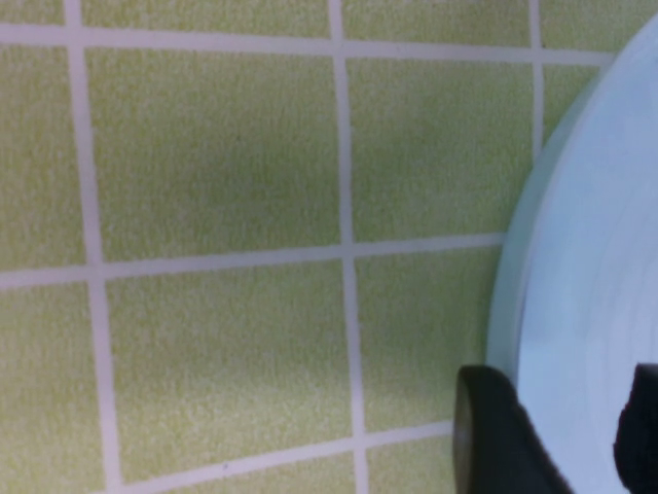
From pixel (x=378, y=201) to the plate at (x=596, y=257) it is 6.6 cm.
From the lens, the plate at (x=596, y=257) is about 17.9 cm away.
Relative to the camera, pixel (x=443, y=254) sits at a depth of 17.4 cm.
The range from the camera to pixel (x=516, y=217) is 17.9 cm.
Measured from the camera, pixel (x=226, y=69) is 15.2 cm away.
